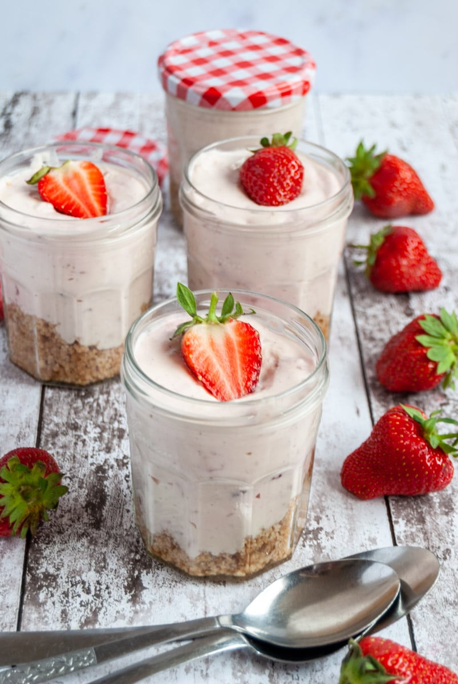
Need the glass jar rim near (250, 399)'s length.
Answer: 6.9 cm
the strawberry cheesecake dessert near (224, 427) how wide
Answer: 6.5 cm
As seen in the photo, which lies farther from the camera: the jar with red checkered lid near (229, 92) or the glass jar rim near (250, 399)?
Answer: the jar with red checkered lid
Using depth, how far is the strawberry cheesecake dessert near (224, 427) from the jar with red checkered lid near (229, 92)?
Answer: 25.4 cm
What size is the spoon bowl near (319, 604) along its longest edge?
Answer: 6.4 cm
How long is the strawberry cheesecake dessert near (224, 427) in reality?
Answer: 9.9 cm
check: width of the jar with red checkered lid near (229, 92) < 10 cm? (yes/no)
Answer: yes
